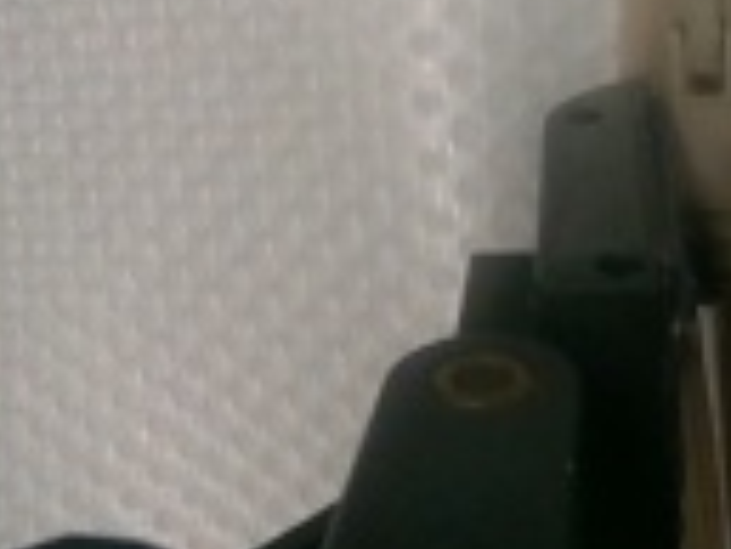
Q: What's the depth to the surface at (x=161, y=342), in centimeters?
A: 14.2 cm
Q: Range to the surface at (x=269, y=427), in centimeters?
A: 13.9 cm
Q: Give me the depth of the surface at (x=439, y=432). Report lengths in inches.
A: 2.7 in
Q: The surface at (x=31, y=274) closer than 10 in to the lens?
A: Yep
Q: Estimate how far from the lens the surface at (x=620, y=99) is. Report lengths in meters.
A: 0.096 m
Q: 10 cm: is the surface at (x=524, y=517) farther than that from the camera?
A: Nope
